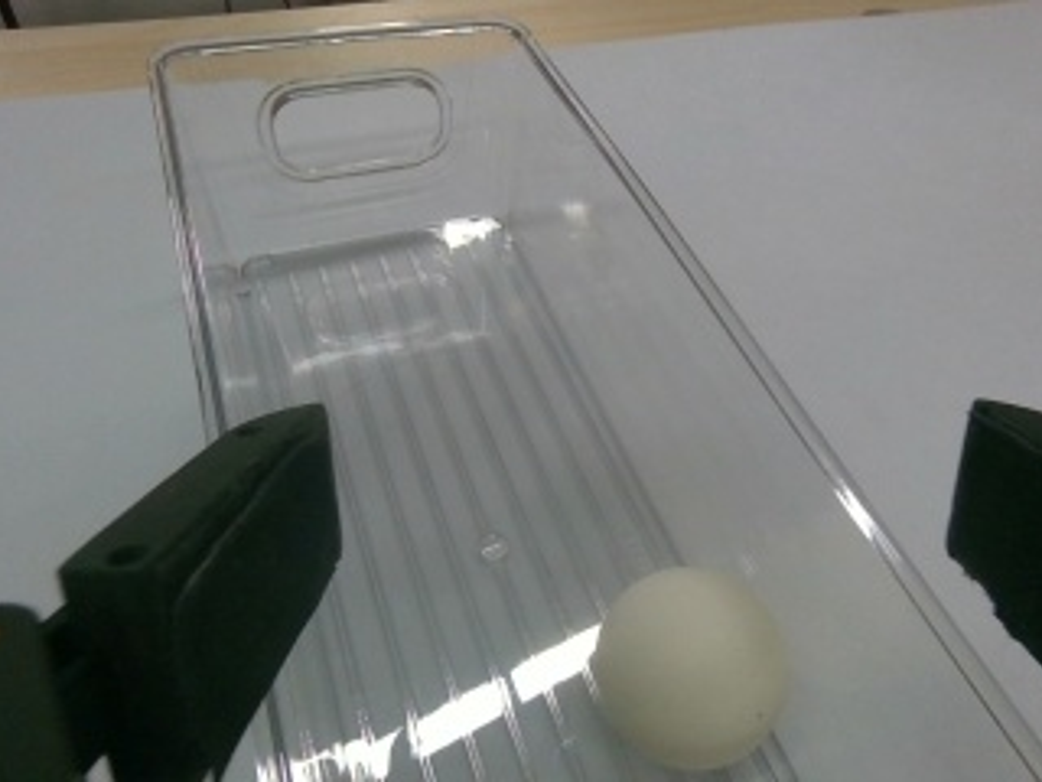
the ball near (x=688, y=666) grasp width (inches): 1.5
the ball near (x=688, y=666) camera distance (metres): 0.139
